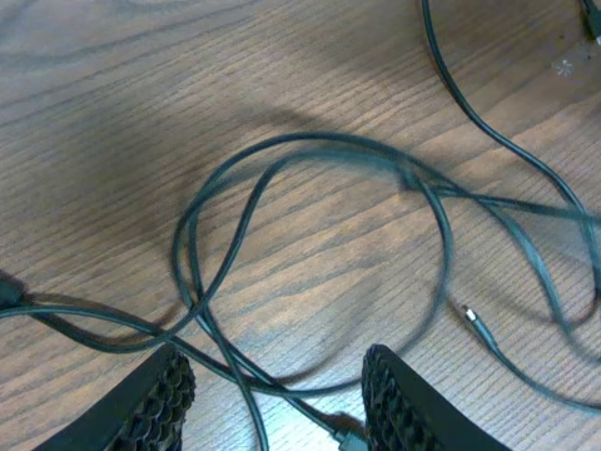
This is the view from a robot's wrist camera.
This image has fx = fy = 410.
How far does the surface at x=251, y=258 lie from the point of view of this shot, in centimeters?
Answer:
24.5 centimeters
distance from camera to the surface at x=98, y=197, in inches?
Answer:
9.3 inches
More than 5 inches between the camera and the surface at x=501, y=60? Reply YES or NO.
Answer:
YES
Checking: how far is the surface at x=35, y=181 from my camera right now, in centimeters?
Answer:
23.2 centimeters
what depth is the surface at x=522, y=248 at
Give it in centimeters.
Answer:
27.7 centimeters
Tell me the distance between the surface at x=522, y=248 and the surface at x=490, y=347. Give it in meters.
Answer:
0.070 meters
